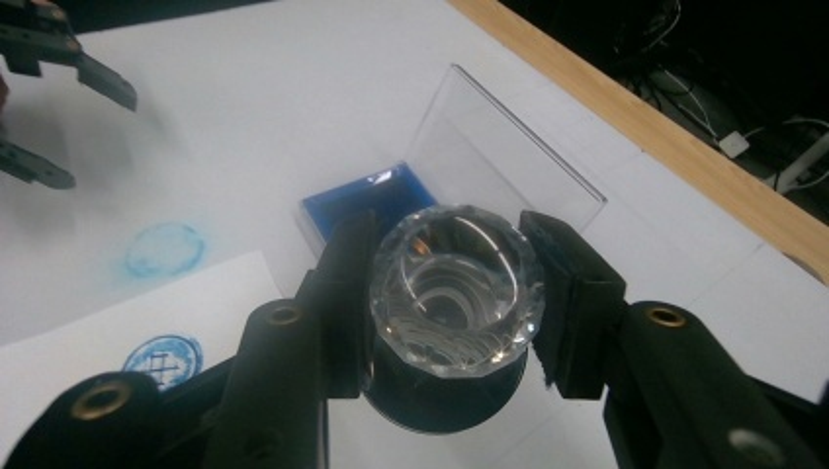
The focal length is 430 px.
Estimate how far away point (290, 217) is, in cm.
30.8
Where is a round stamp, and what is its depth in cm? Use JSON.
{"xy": [165, 356], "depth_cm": 24.0}
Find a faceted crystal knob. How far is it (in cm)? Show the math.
Pixel: (456, 294)
Edge pixels: (456, 208), (456, 376)
Size in the image = 376 − 208 = 168 px
Actual size ≈ 3.5 cm
Depth = focal length × actual size ÷ size in the image = 430 × 3.5 ÷ 168 = 9.0 cm
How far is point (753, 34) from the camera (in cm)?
143.0
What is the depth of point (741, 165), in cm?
149.3
